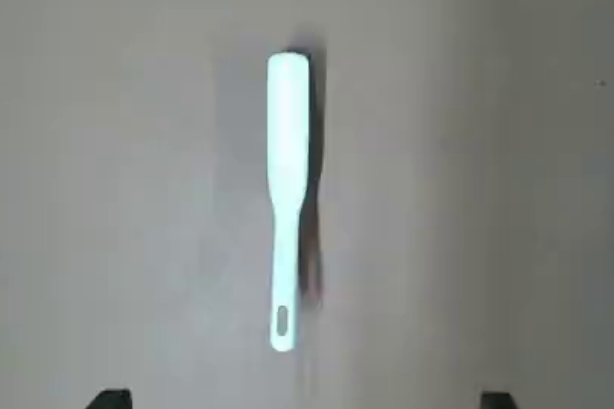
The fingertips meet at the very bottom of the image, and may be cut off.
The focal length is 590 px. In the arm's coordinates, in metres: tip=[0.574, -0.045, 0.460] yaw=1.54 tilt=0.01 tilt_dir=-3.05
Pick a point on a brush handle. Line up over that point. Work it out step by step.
Brush handle: at (286, 224)
Spot straight below the gripper: (341, 210)
Offset right in the picture ≈ -0.052 m
Offset up in the picture ≈ -0.008 m
Picture right, in the arm's axes = (cos(yaw), sin(yaw)) = (cos(1.54), sin(1.54)) = (0.031, 1.000)
Picture up, in the arm's axes = (-sin(yaw), cos(yaw)) = (-1.000, 0.031)
Move = offset right * picture right + offset up * picture up = -0.052 * (0.031, 1.000) + (-0.008) * (-1.000, 0.031) = (0.006, -0.052) m
Target = tip + move = (0.574, -0.045) + (0.006, -0.052) = (0.580, -0.097) m
Distance to move = sqrt(0.006^2 + (-0.052)^2) = 0.052 m
Already lined up (within 0.02 m)? 0.052 >= 0.02, so no
